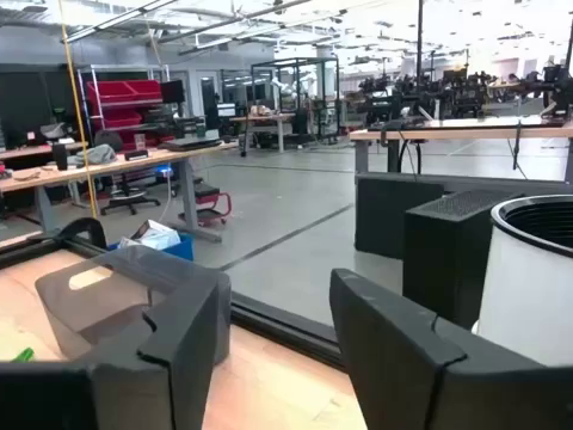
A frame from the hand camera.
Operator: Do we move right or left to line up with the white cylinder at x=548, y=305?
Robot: right
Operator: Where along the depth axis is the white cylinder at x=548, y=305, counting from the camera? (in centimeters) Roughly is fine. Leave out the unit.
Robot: 13
